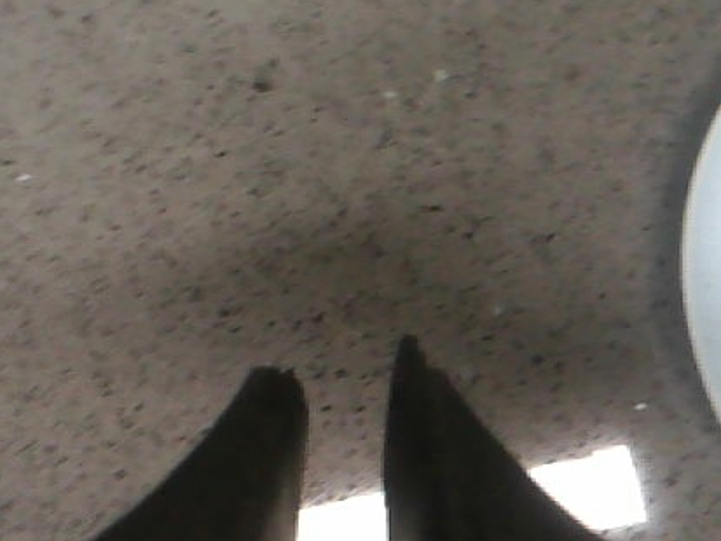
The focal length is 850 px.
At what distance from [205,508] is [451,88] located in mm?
185

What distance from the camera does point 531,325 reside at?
240 mm

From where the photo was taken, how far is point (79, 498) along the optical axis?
0.814 feet

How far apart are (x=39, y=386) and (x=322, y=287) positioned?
88 millimetres

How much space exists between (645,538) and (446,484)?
168 mm

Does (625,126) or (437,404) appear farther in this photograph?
(625,126)

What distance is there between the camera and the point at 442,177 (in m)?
0.24

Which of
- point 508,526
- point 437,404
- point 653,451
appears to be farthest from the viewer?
point 653,451

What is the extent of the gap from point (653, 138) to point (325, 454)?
5.01 inches

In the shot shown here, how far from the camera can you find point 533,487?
89mm

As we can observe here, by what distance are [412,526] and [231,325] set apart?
0.15 m

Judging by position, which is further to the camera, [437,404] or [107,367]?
[107,367]

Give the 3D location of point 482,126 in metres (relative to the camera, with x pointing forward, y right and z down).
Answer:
(0.244, 0.035, -0.041)

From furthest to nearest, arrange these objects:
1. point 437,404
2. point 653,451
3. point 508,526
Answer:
point 653,451, point 437,404, point 508,526

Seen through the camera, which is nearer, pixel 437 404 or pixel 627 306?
pixel 437 404

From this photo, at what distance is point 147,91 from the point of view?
0.25 meters

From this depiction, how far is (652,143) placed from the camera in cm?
24.0

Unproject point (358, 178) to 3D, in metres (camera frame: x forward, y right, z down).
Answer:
(0.246, -0.001, -0.027)

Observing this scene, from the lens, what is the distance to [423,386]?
4.44 inches

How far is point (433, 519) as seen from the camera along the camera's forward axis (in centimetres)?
9.0

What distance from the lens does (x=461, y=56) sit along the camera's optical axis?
0.25m

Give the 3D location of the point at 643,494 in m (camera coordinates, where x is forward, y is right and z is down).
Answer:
(0.235, 0.076, 0.060)

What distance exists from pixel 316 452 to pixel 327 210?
0.07 metres
